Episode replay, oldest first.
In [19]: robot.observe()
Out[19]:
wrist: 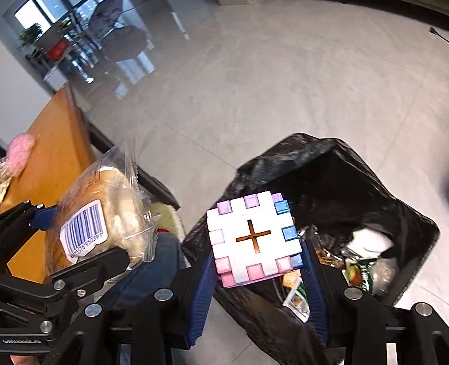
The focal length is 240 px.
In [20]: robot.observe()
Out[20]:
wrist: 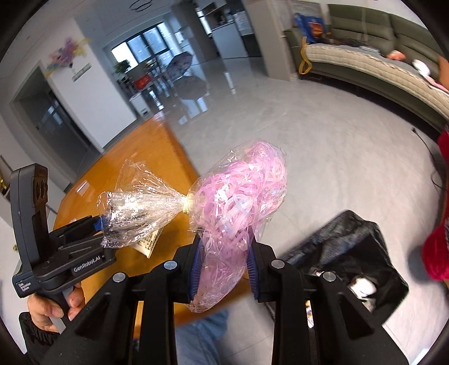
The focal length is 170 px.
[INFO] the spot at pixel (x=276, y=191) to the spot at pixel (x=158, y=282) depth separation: 6.3 cm
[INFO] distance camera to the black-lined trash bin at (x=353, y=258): 36.9 cm
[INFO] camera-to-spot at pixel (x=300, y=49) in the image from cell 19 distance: 93.8 cm
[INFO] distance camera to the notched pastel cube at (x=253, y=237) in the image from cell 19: 10.4 cm
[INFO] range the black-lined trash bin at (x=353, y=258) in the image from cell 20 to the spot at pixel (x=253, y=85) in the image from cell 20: 186.1 cm
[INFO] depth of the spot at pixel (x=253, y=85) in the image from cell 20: 164.3 cm
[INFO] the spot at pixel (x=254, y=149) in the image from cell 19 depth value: 74.9 cm
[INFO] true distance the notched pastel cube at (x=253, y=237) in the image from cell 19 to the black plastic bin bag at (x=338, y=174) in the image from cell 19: 35.0 cm
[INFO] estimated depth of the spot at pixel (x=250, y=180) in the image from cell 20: 11.8 cm
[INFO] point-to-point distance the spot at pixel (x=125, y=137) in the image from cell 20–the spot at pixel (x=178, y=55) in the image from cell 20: 366.0 cm
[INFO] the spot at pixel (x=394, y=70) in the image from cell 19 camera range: 68.1 cm
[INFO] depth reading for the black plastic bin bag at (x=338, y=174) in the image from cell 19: 39.7 cm
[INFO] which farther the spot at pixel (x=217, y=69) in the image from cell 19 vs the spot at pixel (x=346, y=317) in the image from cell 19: the spot at pixel (x=217, y=69) in the image from cell 19
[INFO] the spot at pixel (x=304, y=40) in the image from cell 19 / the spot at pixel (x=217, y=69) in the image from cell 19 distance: 44.2 cm
